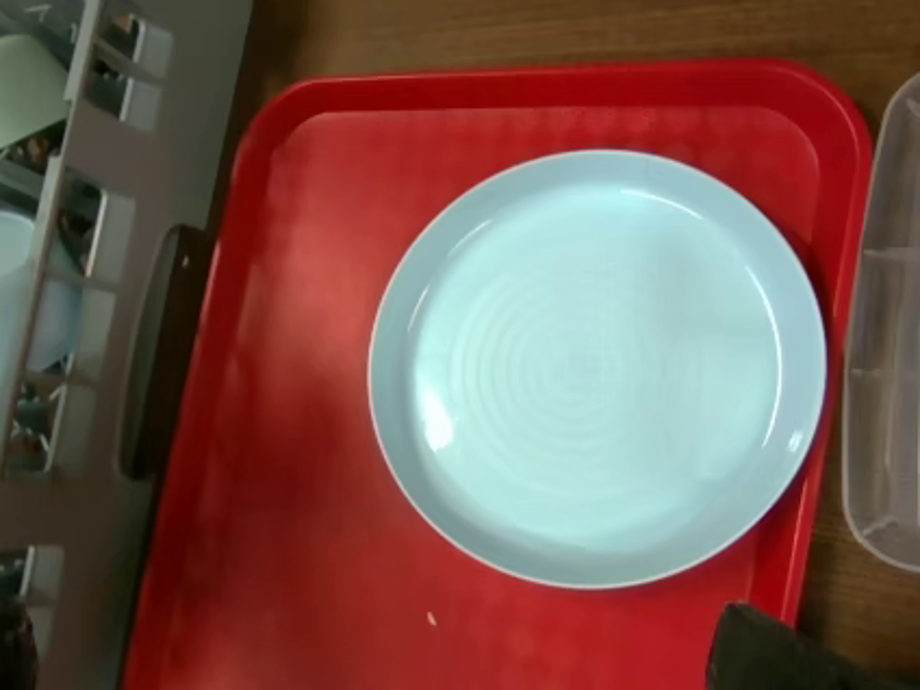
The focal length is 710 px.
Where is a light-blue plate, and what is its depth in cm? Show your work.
Location: (597, 359)
Edge pixels: (369, 369), (825, 369)
Size in pixels = 825 − 369 = 456 px
Physical size ≈ 18.6 cm
Distance = focal length × physical size ÷ size in pixels = 710 × 18.6 ÷ 456 = 29.0 cm
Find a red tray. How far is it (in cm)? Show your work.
Location: (341, 647)
Edge pixels: (189, 377), (823, 463)
Size in pixels = √((823 − 189)² + (463 − 377)²) = 640 px
Physical size ≈ 29.8 cm
Distance = focal length × physical size ÷ size in pixels = 710 × 29.8 ÷ 640 = 33.1 cm
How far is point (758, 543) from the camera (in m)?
0.27
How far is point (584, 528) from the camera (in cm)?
29.6
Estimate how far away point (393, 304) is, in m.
0.34
